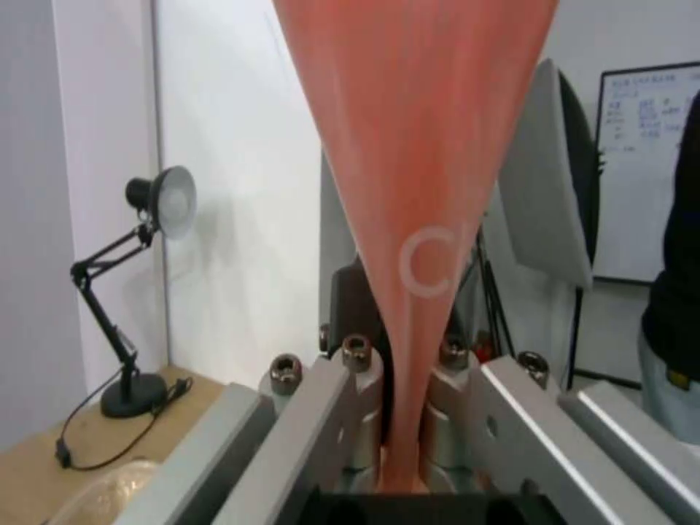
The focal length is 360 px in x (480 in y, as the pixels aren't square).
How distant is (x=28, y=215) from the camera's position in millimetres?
1058

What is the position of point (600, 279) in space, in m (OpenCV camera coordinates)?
(1.627, 0.076, 2.298)

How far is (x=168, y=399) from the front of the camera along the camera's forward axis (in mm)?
889

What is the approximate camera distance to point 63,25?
1069mm

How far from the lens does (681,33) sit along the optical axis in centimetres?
201.1

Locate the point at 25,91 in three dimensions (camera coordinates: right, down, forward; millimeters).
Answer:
(-946, -377, 1026)

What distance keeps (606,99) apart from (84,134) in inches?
103.57

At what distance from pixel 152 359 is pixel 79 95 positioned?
64.8 cm

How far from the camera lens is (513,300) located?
9.238 feet

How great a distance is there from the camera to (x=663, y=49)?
6.730ft

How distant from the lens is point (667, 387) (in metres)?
0.882

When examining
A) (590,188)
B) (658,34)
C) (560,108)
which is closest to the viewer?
(560,108)

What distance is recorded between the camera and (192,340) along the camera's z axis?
104.1 cm

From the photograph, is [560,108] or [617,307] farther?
[617,307]

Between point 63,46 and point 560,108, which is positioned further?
point 560,108

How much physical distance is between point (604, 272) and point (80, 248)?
2.770 m

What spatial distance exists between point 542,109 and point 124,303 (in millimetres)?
1541

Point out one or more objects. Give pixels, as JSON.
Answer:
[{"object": "cup", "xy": [424, 183]}]
